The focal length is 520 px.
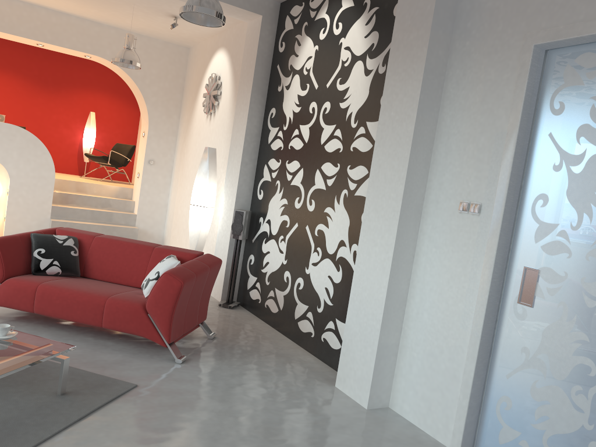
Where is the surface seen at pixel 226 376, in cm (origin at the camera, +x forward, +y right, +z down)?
(382, -53, 113)

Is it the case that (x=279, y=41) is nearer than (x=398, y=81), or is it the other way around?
(x=398, y=81)

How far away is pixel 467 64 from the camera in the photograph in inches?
134

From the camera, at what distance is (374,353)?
3604mm

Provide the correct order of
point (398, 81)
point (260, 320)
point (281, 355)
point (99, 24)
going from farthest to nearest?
point (99, 24), point (260, 320), point (281, 355), point (398, 81)

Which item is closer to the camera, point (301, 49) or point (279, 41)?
point (301, 49)

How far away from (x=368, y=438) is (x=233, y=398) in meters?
0.92

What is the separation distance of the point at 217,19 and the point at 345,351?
2.93m

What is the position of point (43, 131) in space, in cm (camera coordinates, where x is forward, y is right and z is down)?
(1046, -516, -186)

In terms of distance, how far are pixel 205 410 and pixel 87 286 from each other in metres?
1.68

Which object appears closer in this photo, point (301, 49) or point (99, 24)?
point (301, 49)

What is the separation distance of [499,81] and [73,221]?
22.6ft

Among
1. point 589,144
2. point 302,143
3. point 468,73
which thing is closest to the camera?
point 589,144

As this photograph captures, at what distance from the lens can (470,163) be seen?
3292 mm

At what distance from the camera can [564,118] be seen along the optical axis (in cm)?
287

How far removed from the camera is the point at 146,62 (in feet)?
27.6

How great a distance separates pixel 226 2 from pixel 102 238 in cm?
285

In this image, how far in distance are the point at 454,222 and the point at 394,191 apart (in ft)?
1.52

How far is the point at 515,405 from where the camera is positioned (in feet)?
9.69

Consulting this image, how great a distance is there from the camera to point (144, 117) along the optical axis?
8753mm

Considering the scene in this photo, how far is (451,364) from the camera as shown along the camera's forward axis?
327cm

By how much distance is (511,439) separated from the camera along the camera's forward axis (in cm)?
295

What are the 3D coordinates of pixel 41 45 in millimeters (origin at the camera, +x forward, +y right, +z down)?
(7807, -3878, -2698)
